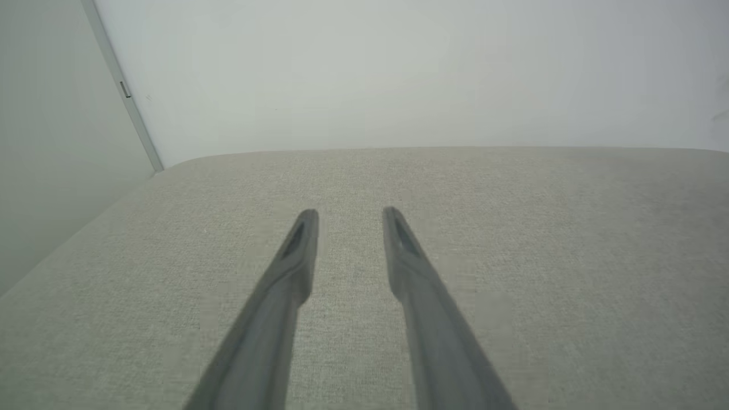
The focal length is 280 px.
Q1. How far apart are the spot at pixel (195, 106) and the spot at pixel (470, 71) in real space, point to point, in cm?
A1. It's about 64.2 cm.

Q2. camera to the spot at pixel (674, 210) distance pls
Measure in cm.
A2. Estimated at 30.5 cm.

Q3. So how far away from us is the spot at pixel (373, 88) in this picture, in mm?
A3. Roughly 624 mm from the viewpoint.

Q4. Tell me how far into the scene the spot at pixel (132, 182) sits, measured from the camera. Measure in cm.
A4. About 66.6 cm.

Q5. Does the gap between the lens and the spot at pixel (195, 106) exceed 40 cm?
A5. yes

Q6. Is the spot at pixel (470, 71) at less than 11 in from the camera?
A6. no

